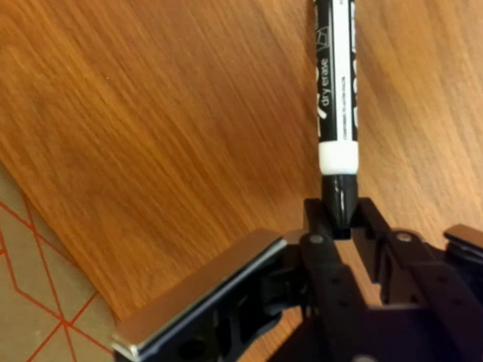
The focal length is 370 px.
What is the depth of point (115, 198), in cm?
20.6
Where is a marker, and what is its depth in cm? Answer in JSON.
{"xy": [336, 67], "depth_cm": 16.2}
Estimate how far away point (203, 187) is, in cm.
20.5
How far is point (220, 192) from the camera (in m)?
0.20
